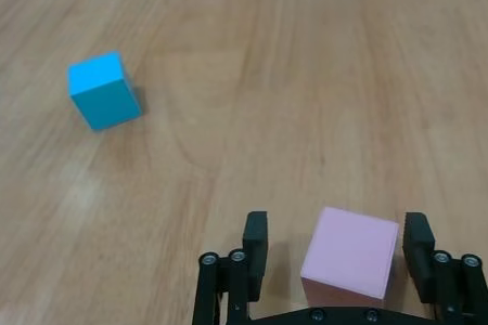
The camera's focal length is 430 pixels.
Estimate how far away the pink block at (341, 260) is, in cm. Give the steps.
Real span ≈ 3.0 cm
Opposite edges: (307, 253), (389, 270)
Apparent span = sqrt((389 - 307)^2 + (270 - 253)^2) = 84 px
Depth = focal length * real span / apparent span = 430 * 3.0 / 84 = 15.4 cm
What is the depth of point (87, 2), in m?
0.37
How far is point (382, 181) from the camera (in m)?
0.21
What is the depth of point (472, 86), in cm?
25.3
